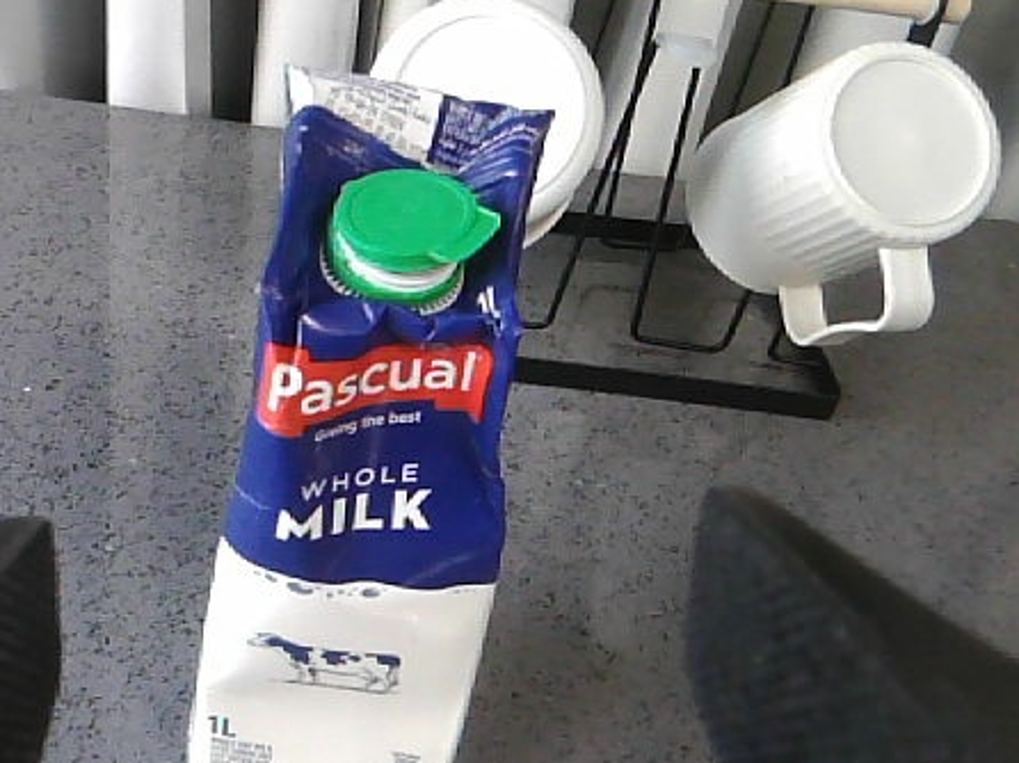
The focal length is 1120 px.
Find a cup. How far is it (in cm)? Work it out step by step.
Pixel: (867, 163)
Edges: (790, 84), (927, 316)
Size in pixels = √((927 - 790)² + (316 - 84)²) = 269 px
Physical size ≈ 9.8 cm
Distance from the camera = focal length × physical size / size in pixels = 1120 × 9.8 / 269 = 40.8 cm
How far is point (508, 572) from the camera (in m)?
0.412
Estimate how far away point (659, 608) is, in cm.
40.7
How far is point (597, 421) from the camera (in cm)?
48.4
